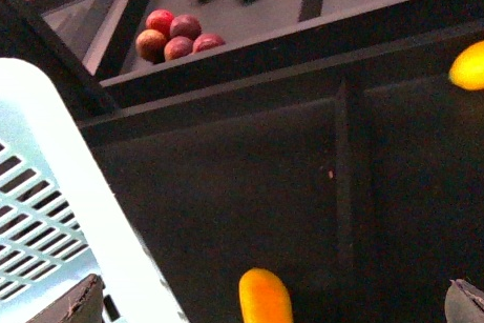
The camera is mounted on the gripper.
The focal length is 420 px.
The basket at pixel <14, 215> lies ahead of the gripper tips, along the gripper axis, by 15.9 cm.
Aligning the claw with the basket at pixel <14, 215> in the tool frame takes 16.0 cm to the left and 7.9 cm down.
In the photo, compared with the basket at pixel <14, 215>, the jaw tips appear lower.
